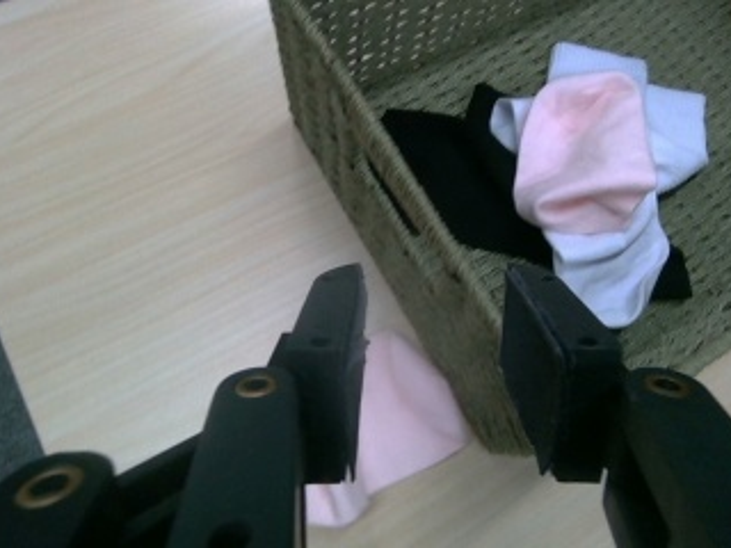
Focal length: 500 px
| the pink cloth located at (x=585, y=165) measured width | 0.07 metres |
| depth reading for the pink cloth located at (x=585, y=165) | 0.27 metres |
